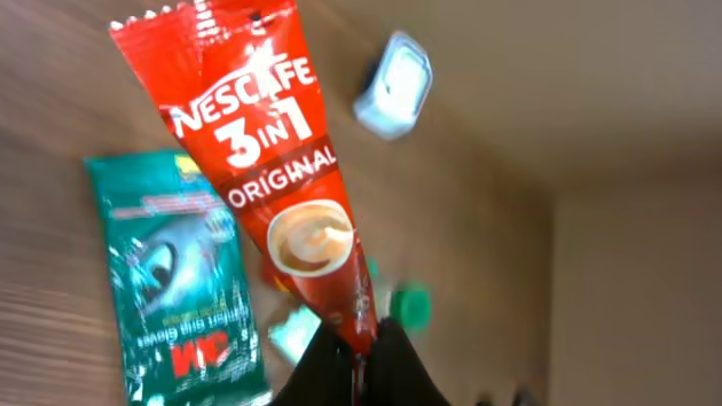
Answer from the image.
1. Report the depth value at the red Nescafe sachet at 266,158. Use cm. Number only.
7.1
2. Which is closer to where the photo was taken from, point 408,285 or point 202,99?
point 202,99
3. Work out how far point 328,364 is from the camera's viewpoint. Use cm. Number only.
6.9
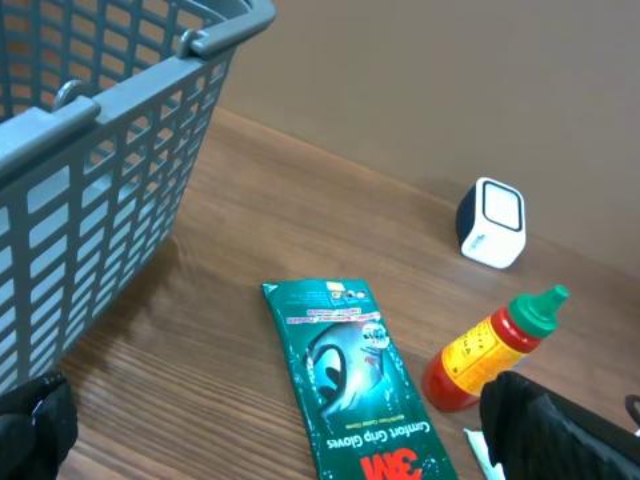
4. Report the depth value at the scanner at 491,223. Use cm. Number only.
68.4
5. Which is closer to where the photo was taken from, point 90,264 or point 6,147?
point 6,147
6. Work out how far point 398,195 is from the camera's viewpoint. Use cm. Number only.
76.5
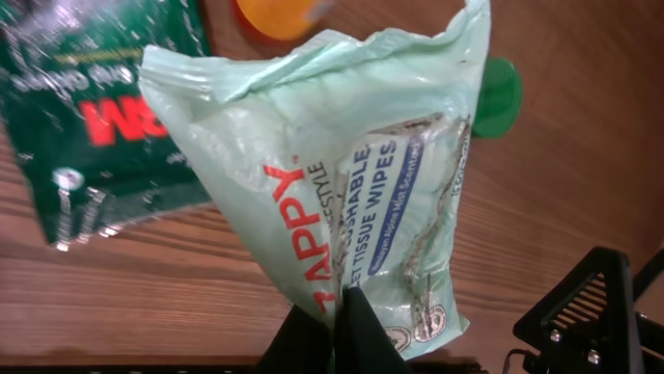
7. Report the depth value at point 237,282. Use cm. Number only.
30.6
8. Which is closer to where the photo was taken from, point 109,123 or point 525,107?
point 109,123
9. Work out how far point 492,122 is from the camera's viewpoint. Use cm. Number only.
28.4
